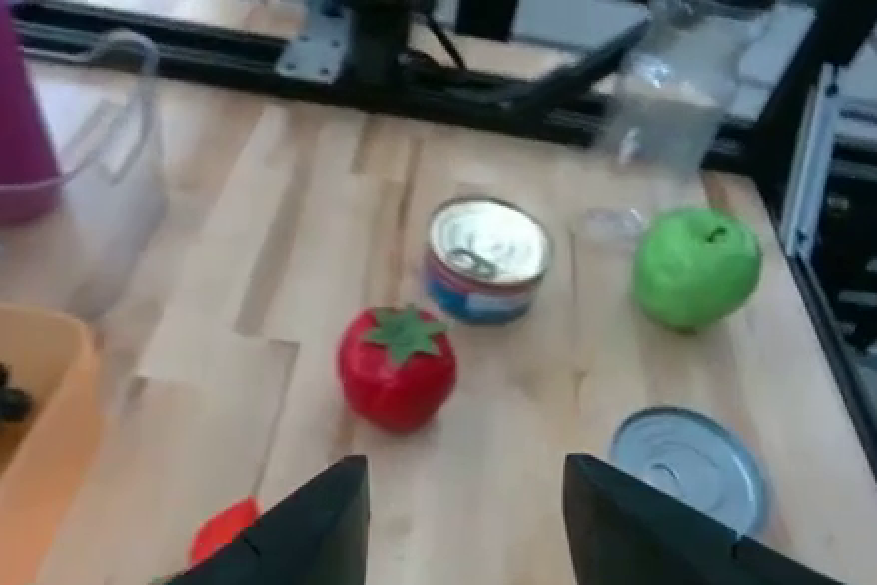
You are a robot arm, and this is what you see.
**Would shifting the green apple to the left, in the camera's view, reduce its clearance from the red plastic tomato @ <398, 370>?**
yes

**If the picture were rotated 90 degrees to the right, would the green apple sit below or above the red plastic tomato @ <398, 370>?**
below

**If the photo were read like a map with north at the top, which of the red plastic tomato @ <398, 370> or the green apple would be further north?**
the green apple

